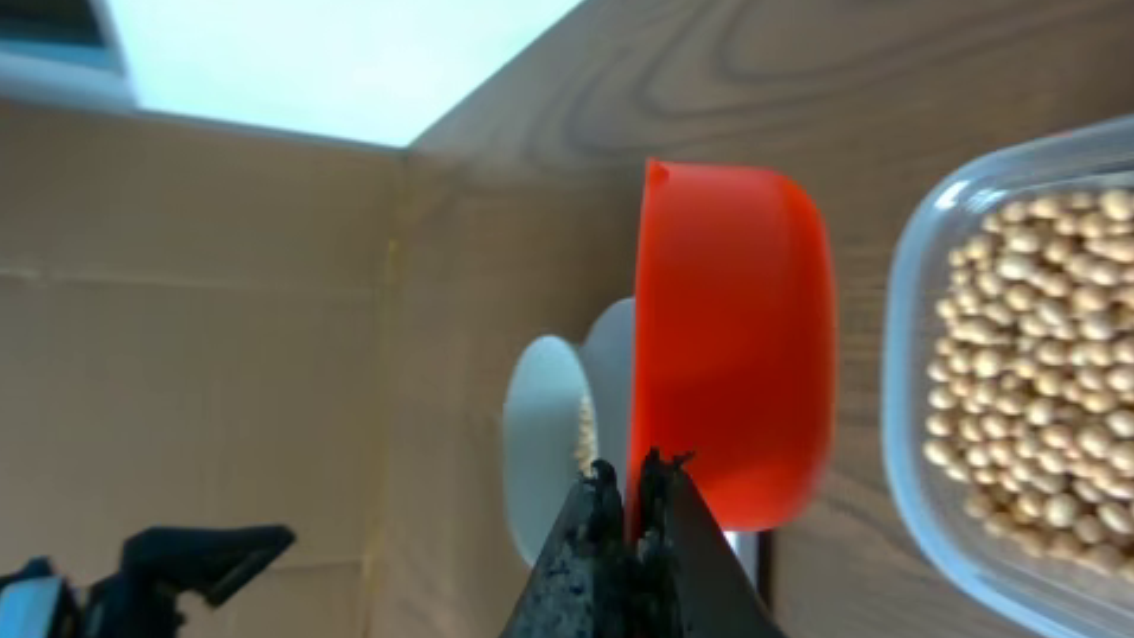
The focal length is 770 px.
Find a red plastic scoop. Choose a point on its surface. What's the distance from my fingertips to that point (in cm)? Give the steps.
Where the fingertips would meet: at (607, 539), depth ≈ 9.5 cm
Red plastic scoop: at (736, 273), depth ≈ 11.4 cm
Forward = object depth − fingertip depth = 11.4 − 9.5 = 1.9 cm
Right of the fingertips ≈ 1.9 cm
Down from the fingertips ≈ -3.2 cm
Distance = √(forward² + right² + down²) = √(1.9² + 1.9² + (-3.2)²) = 4.2 cm
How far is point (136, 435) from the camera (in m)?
0.98
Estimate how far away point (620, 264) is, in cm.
52.2
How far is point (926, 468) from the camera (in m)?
0.21
